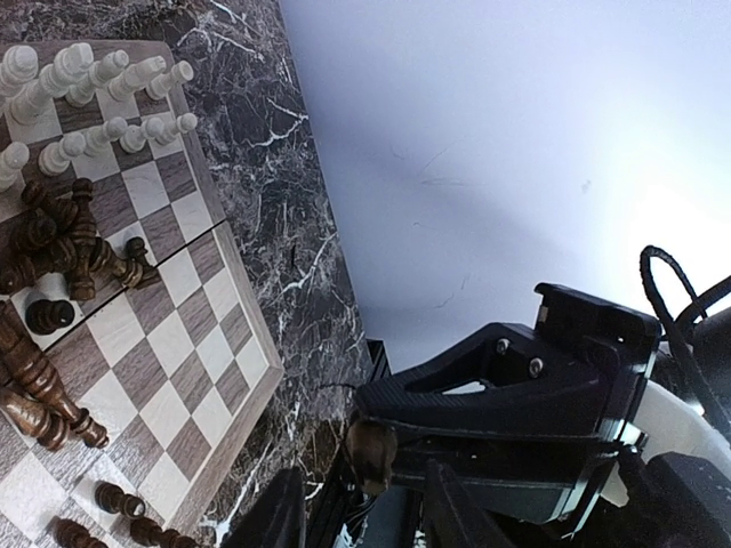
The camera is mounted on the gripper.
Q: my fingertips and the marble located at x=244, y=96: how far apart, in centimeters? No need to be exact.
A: roughly 39 cm
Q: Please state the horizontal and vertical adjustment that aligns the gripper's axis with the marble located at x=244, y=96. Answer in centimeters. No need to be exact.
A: left by 12 cm and up by 11 cm
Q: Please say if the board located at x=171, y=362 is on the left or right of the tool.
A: left
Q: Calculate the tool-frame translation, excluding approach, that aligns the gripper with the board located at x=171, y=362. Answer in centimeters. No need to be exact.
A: left by 11 cm and down by 5 cm
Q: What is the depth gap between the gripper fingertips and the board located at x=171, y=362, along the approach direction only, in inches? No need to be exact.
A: roughly 4 in
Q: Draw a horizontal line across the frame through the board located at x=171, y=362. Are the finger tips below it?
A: yes
